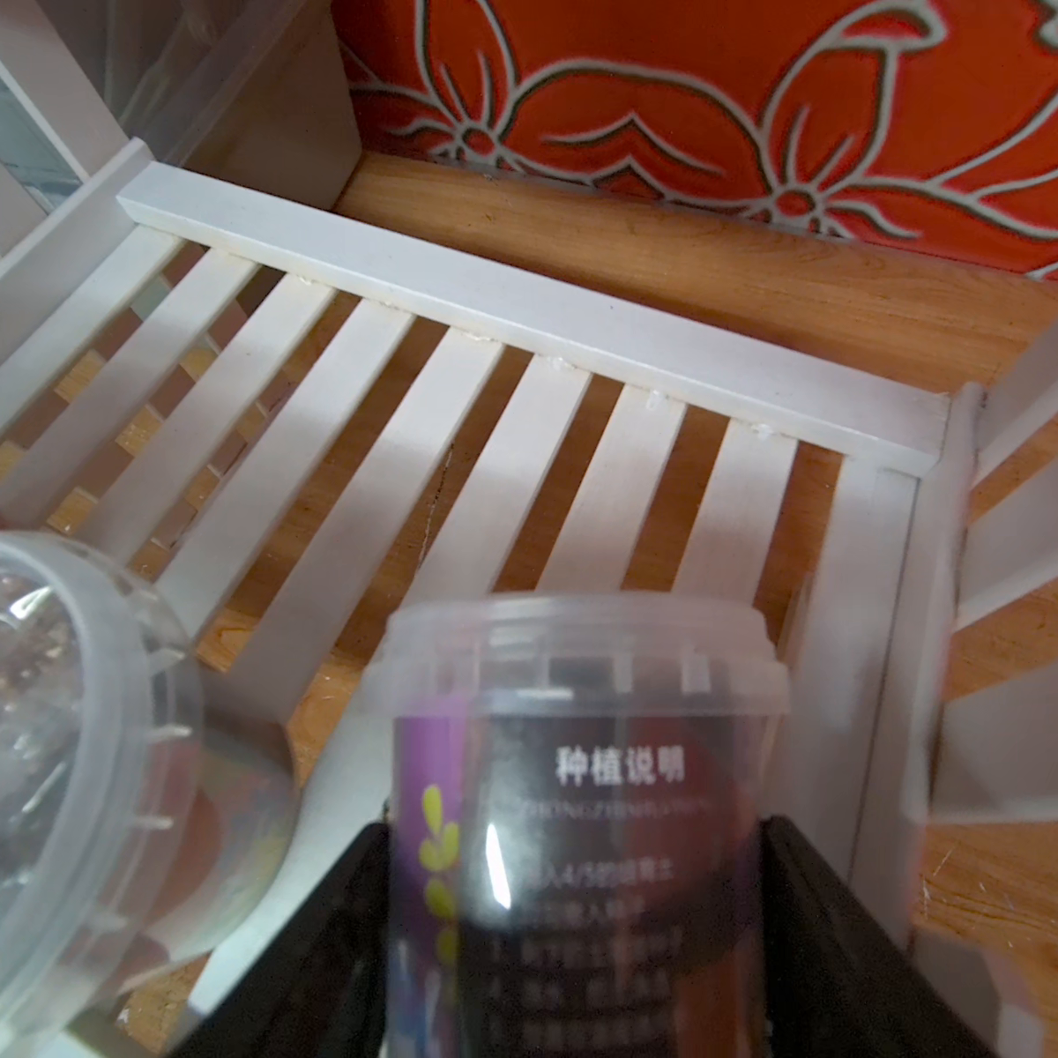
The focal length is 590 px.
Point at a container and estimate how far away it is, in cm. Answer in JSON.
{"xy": [608, 824], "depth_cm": 6.7}
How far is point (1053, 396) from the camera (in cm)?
12.3
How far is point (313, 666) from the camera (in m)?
0.143
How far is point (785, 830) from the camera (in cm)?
8.6
